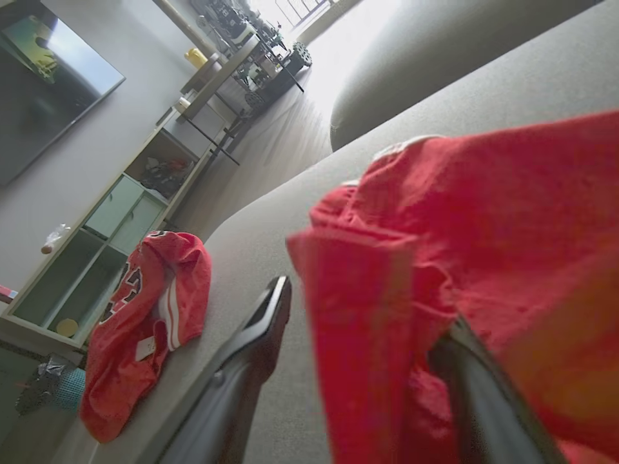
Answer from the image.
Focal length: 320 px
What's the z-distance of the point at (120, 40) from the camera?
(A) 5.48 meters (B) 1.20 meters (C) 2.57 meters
(C)
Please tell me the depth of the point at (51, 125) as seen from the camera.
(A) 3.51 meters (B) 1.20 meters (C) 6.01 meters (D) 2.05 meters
(D)
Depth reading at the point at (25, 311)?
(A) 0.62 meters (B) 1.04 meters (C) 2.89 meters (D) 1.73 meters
(D)
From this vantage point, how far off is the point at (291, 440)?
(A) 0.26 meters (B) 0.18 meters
(B)
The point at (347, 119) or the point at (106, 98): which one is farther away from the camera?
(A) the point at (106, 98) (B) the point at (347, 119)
(A)
